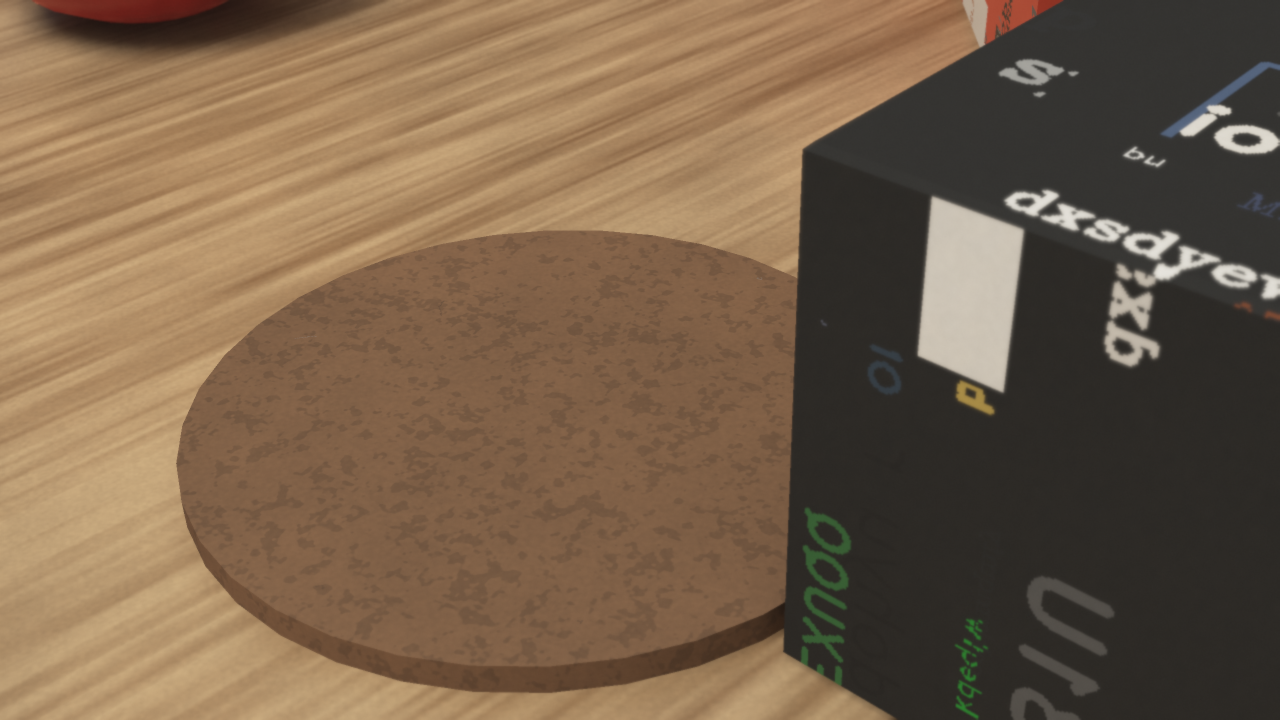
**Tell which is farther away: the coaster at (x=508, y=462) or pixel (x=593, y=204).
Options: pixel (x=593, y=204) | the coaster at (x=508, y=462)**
pixel (x=593, y=204)

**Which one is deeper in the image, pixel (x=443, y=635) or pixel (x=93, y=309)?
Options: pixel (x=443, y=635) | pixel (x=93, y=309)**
pixel (x=93, y=309)

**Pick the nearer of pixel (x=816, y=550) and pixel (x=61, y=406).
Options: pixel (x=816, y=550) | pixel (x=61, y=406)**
pixel (x=816, y=550)

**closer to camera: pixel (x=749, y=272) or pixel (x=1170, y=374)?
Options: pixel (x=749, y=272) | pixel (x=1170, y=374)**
pixel (x=1170, y=374)

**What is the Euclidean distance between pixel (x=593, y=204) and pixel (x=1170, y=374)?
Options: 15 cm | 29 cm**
15 cm

